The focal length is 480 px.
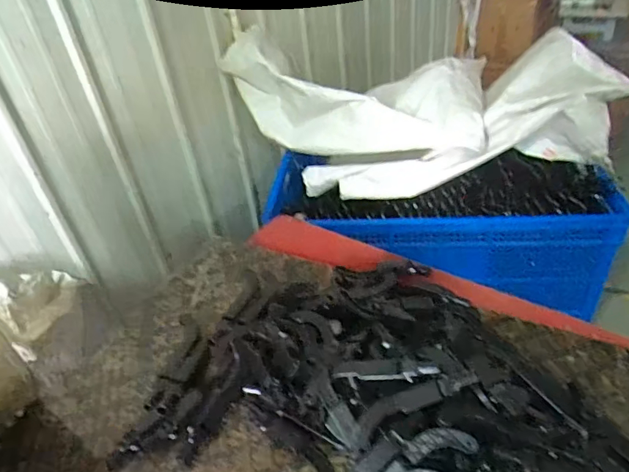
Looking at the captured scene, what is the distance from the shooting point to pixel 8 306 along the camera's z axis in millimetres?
1128

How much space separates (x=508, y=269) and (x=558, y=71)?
21.12 inches

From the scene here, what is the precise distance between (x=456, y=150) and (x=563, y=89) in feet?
0.926

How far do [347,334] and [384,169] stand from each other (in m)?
0.677

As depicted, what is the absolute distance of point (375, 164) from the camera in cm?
130.4

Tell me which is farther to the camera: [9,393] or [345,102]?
[345,102]

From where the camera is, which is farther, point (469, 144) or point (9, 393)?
point (469, 144)

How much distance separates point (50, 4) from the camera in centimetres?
107.5

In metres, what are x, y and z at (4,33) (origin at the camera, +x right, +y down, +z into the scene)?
(-0.655, -0.429, 1.033)

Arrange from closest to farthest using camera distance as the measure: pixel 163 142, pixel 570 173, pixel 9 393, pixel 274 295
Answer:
pixel 9 393 < pixel 274 295 < pixel 570 173 < pixel 163 142

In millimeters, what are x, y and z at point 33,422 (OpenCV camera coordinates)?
(-427, 283, 741)

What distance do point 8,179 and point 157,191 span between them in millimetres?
394

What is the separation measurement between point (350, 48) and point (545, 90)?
3.197 ft

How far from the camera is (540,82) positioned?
1.160 meters

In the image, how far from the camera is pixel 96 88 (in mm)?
1212

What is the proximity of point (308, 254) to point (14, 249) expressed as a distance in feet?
2.438

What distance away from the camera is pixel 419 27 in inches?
86.15

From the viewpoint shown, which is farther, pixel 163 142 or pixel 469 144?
pixel 163 142

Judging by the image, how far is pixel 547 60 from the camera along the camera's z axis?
121.1 centimetres

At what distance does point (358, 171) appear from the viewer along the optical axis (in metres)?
1.315

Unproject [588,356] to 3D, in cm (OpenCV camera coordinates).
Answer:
(42.3, 18.5, 71.9)

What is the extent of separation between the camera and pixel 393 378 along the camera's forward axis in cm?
63.8

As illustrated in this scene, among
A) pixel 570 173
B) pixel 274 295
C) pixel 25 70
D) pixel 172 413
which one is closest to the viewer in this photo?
pixel 172 413
